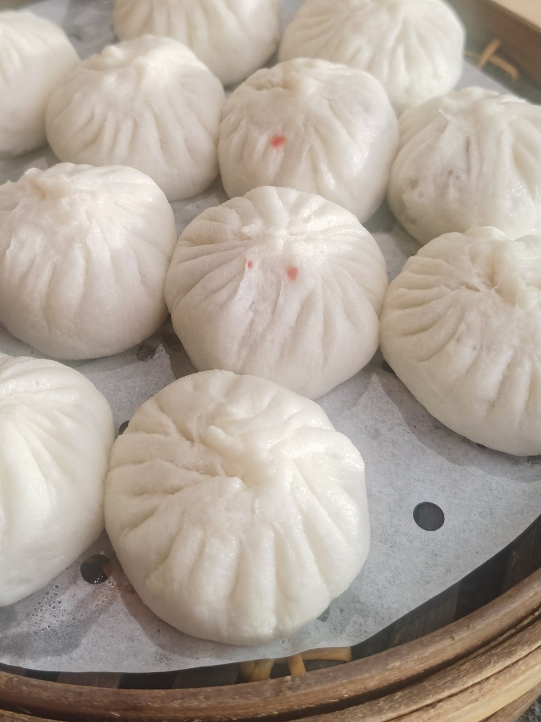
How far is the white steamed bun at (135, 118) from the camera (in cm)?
35.9
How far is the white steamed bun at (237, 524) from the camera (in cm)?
25.2
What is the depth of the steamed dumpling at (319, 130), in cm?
35.0
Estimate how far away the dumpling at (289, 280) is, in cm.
30.0
